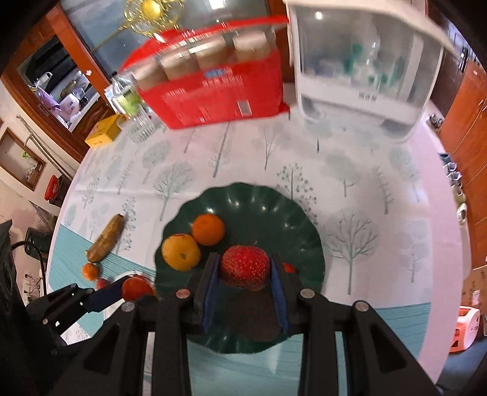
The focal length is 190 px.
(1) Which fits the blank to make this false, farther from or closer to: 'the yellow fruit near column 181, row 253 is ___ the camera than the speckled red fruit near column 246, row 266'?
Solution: closer to
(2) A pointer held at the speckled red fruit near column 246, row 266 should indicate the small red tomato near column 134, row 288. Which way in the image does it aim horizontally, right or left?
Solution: left
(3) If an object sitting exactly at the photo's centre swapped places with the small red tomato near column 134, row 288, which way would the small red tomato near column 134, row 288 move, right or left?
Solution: right
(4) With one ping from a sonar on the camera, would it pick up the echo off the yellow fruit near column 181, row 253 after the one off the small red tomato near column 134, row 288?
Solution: yes
